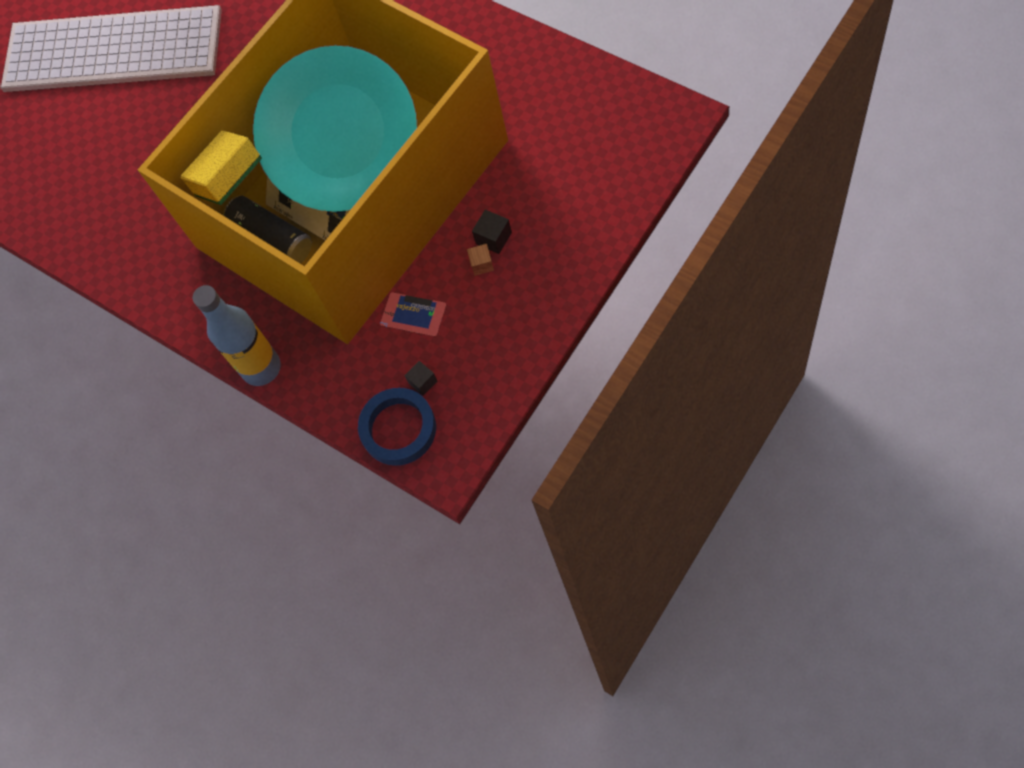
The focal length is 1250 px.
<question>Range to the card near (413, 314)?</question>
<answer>1.80m</answer>
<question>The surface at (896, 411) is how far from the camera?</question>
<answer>2.52m</answer>
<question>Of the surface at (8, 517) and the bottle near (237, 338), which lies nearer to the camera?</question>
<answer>the bottle near (237, 338)</answer>
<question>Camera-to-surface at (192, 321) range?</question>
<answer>1.84m</answer>
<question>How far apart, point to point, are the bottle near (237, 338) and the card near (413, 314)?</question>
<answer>0.27m</answer>
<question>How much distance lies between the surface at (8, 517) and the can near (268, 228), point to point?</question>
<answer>1.24m</answer>
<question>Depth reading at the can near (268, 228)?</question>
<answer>1.82m</answer>
